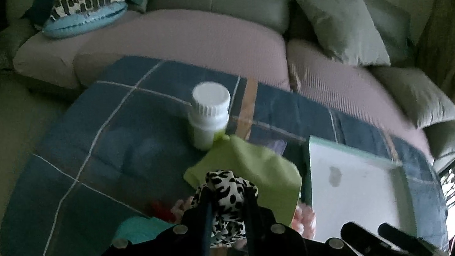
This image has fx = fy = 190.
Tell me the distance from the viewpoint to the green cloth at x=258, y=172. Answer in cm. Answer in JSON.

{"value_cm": 21.5}

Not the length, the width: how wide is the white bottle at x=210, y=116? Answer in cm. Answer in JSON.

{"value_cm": 5.8}

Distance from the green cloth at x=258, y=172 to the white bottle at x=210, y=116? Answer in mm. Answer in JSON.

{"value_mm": 92}

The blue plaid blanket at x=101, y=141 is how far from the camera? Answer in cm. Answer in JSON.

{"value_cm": 26.6}

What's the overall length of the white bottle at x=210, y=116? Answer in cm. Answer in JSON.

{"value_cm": 10.2}

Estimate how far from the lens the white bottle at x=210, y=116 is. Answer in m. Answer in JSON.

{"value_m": 0.242}

